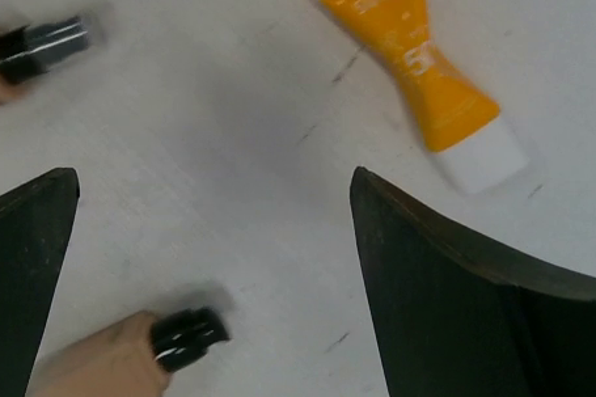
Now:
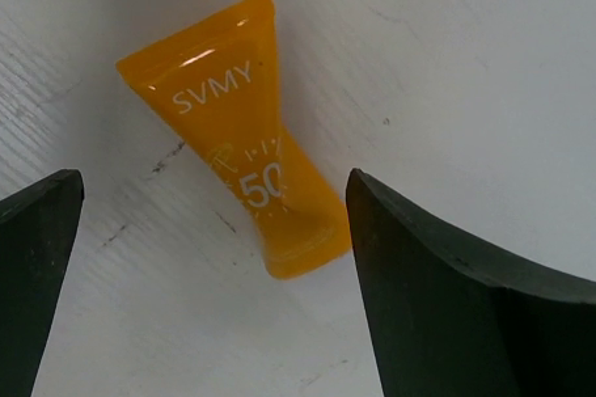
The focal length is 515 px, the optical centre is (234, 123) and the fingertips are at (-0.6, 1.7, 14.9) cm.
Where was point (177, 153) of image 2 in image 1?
[351, 65]
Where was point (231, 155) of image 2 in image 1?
[397, 37]
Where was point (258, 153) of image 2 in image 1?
[417, 34]
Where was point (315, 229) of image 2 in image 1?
[463, 95]
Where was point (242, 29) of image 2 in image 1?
out of view
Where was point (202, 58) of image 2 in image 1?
out of view
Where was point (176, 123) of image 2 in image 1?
[355, 27]
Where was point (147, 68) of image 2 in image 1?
out of view
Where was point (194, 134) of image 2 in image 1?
[370, 27]
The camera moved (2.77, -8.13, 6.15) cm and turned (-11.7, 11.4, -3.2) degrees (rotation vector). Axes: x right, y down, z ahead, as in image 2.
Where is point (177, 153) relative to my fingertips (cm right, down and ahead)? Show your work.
Same point in image 1: (351, 65)
Lens distortion: small
Without the rotation = (351, 65) rotated by (11.7, -11.4, 3.2) degrees = (255, -39)
Parallax in y = -39 − 153 = -192 px
Pixels from centre = -39 − 123 = -162 px
Depth = (focal length × move down − pixels from centre × move ahead) ÷ parallax = (515 × (-8.13) − (-162) × 6.15) ÷ (-192) = (-4186.95 − (-996.3)) ÷ (-192) = -3190.65 ÷ (-192) = 16.6 cm
Right of the camera = (x − centre x) × depth ÷ focal length = (177 − 234) × 16.6 ÷ 515 = -1.8 cm
Down from the camera = (y − centre y) × depth ÷ focal length = (153 − 123) × 16.6 ÷ 515 = 1.0 cm
Offset = (right, down, depth) − fingertips = (-1.8, 1.0, 16.6) − (-0.6, 1.7, 14.9) = (-1.2, -0.7, 1.7) cm
Between the fingers? no
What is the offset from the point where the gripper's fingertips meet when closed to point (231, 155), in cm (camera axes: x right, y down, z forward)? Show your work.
Same point in image 1: (397, 37)
Lens distortion: small
Without the rotation = (397, 37) rotated by (11.7, -11.4, 3.2) degrees = (303, -64)
Parallax in y = -64 − 155 = -219 px
Pixels from centre = -64 − 123 = -187 px
Depth = (focal length × move down − pixels from centre × move ahead) ÷ parallax = (515 × (-8.13) − (-187) × 6.15) ÷ (-219) = (-4186.95 − (-1150.05)) ÷ (-219) = -3036.9 ÷ (-219) = 13.9 cm
Right of the camera = (x − centre x) × depth ÷ focal length = (231 − 234) × 13.9 ÷ 515 = -0.1 cm
Down from the camera = (y − centre y) × depth ÷ focal length = (155 − 123) × 13.9 ÷ 515 = 0.9 cm
Offset = (right, down, depth) − fingertips = (-0.1, 0.9, 13.9) − (-0.6, 1.7, 14.9) = (0.5, -0.8, -1.0) cm
Between the fingers? maybe
